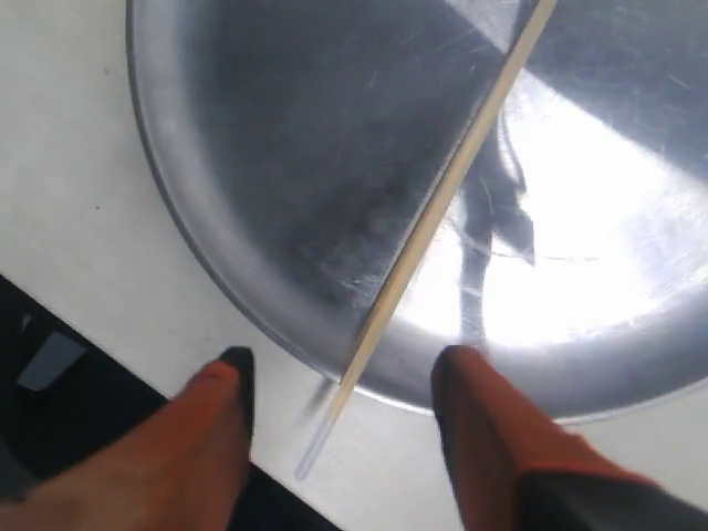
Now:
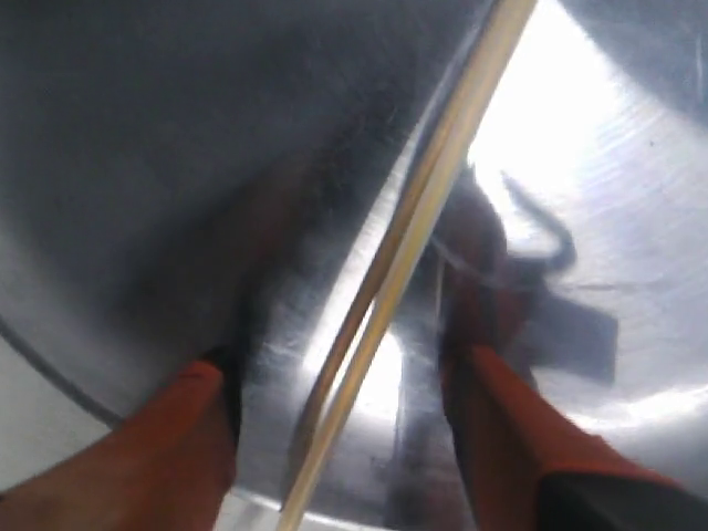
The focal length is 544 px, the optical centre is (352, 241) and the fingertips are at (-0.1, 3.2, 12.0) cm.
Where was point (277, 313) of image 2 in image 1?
[349, 261]
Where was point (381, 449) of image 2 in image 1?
[406, 355]
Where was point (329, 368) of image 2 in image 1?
[380, 298]
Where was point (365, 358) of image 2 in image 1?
[398, 289]
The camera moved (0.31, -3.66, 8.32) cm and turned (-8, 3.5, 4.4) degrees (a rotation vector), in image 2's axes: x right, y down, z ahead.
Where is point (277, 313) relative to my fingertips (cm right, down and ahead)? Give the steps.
Match in image 1: (349, 261)
Lens distortion: small
With the camera's turn undone = (349, 261) rotated by (8, -3.5, -4.4) degrees = (314, 186)
Disparity in y = 186 - 313 = -127 px
Pixels from centre = 186 - 241 = -55 px
Depth = (focal length * move down - pixels from centre * move ahead) / disparity = (544 * (-3.66) - (-55) * 8.32) / (-127) = (-1991.04 - (-457.6)) / (-127) = -1533.44 / (-127) = 12.1 cm
Right of the camera = (x - centre x) * depth / focal length = (277 - 352) * 12.1 / 544 = -1.7 cm
Down from the camera = (y - centre y) * depth / focal length = (313 - 241) * 12.1 / 544 = 1.6 cm
Offset = (right, down, depth) - fingertips = (-1.7, 1.6, 12.1) - (-0.1, 3.2, 12.0) = (-1.6, -1.6, 0.1) cm
Would closing now pinch that exact spot? maybe
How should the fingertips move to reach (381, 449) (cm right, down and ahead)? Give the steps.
Match in image 1: (406, 355)
Lens distortion: small
With the camera's turn undone = (406, 355) rotated by (8, -3.5, -4.4) degrees = (377, 274)
Disparity in y = 274 - 449 = -175 px
Pixels from centre = 274 - 241 = 33 px
Depth = (focal length * move down - pixels from centre * move ahead) / disparity = (544 * (-3.66) - 33 * 8.32) / (-175) = (-1991.04 - 274.56) / (-175) = -2265.6 / (-175) = 12.9 cm
Right of the camera = (x - centre x) * depth / focal length = (381 - 352) * 12.9 / 544 = 0.7 cm
Down from the camera = (y - centre y) * depth / focal length = (449 - 241) * 12.9 / 544 = 4.9 cm
Offset = (right, down, depth) - fingertips = (0.7, 4.9, 12.9) - (-0.1, 3.2, 12.0) = (0.8, 1.7, 0.9) cm
Would closing now pinch that exact spot? no
